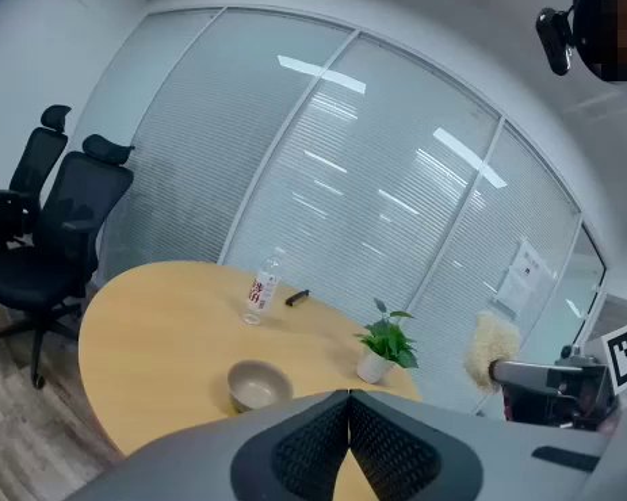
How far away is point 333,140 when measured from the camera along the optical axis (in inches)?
42.81

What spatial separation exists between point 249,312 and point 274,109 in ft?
3.755

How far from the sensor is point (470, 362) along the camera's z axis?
16.2 centimetres

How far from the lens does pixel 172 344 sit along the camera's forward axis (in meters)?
0.351

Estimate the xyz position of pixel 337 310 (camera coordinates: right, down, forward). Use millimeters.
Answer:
(122, 310, 1017)

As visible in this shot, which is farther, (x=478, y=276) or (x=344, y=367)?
(x=478, y=276)

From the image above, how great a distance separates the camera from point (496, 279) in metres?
1.001

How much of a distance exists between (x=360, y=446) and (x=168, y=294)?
60.8 cm

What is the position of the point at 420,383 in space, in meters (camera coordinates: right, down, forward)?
(0.704, 0.883, 1.060)

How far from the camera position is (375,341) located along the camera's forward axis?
48.1 cm

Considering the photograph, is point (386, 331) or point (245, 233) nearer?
point (386, 331)

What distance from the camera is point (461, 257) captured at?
102.8 cm

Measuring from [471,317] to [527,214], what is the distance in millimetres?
835

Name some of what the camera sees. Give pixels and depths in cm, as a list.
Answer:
- small beige bowl (257,383): 32.4 cm

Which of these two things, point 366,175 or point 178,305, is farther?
point 366,175

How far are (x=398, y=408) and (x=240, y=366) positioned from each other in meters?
0.326

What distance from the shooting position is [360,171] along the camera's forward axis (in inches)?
42.38

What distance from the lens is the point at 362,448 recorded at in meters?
0.072
